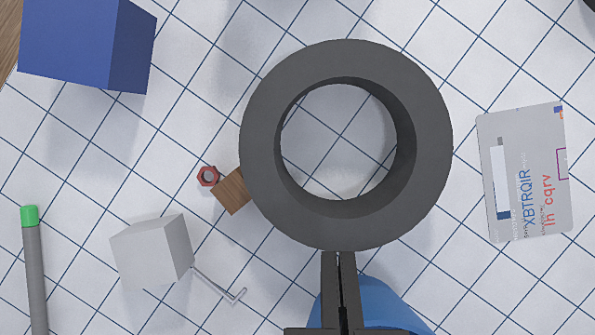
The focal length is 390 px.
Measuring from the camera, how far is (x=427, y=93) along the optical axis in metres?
0.199

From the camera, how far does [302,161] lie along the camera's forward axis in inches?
10.01

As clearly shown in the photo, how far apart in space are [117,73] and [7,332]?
214 millimetres

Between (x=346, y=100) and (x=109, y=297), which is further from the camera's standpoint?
(x=109, y=297)

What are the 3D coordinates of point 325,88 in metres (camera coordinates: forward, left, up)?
(0.248, -0.018, 0.050)

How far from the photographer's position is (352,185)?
255mm

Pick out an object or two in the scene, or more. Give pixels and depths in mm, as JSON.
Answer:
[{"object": "hex key", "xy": [218, 288], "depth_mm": 266}, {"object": "pen", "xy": [34, 269], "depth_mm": 261}, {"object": "cube", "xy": [231, 192], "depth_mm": 237}, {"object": "card", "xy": [524, 171], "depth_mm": 250}, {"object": "block", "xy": [152, 252], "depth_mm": 230}, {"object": "nut", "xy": [204, 180], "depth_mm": 254}]

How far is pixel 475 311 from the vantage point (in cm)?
26.4

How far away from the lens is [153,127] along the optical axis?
0.255 metres

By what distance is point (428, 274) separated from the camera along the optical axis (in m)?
0.262

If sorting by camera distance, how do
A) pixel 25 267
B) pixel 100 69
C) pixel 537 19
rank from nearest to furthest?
1. pixel 100 69
2. pixel 537 19
3. pixel 25 267

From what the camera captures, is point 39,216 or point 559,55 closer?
point 559,55

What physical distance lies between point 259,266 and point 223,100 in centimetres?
11.5

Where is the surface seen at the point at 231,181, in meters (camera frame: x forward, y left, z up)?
(0.236, 0.041, -0.009)

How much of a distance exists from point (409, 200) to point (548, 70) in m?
0.130

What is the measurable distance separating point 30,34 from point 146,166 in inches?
3.81

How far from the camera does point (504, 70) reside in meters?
0.243

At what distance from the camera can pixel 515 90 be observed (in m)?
0.244
